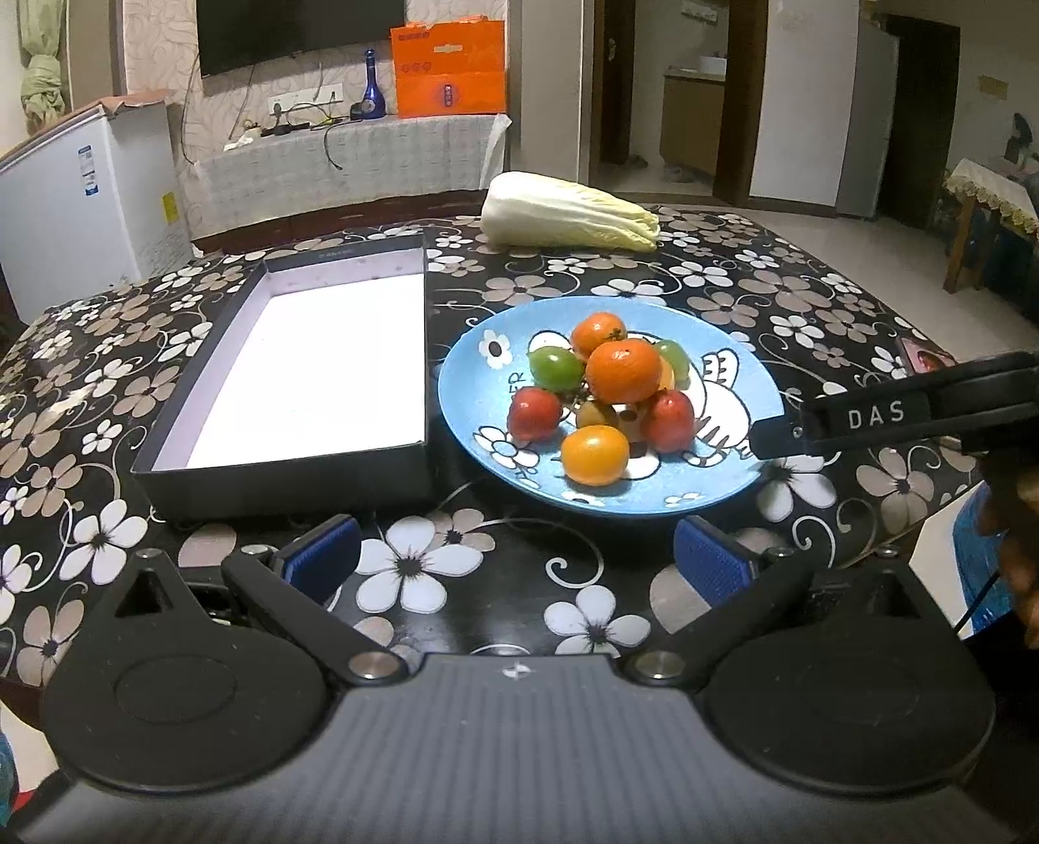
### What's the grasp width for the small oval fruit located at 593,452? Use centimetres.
3.5 cm

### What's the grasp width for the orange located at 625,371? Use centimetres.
4.3 cm

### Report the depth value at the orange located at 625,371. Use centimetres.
25.0 cm

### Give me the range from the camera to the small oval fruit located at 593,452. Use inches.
9.4 in

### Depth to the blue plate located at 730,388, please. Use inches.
11.8 in

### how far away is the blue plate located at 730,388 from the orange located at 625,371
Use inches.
3.9 in

